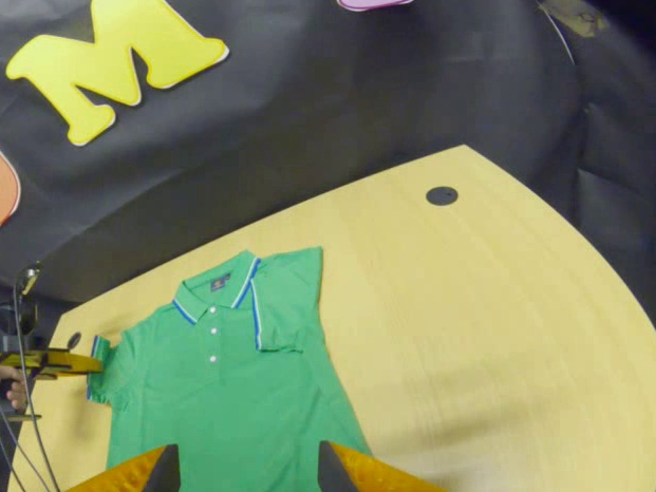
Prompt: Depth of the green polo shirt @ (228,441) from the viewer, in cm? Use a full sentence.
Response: The green polo shirt @ (228,441) is at a depth of 31.2 centimeters.

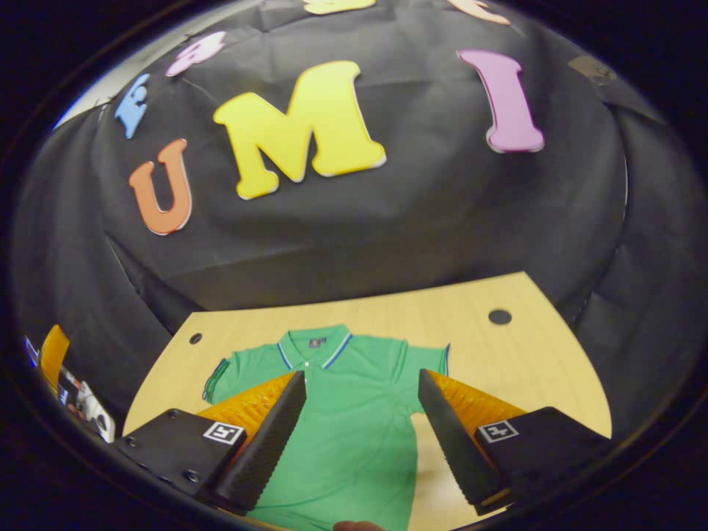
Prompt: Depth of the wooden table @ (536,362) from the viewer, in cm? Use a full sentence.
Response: The wooden table @ (536,362) is at a depth of 30.1 centimeters.

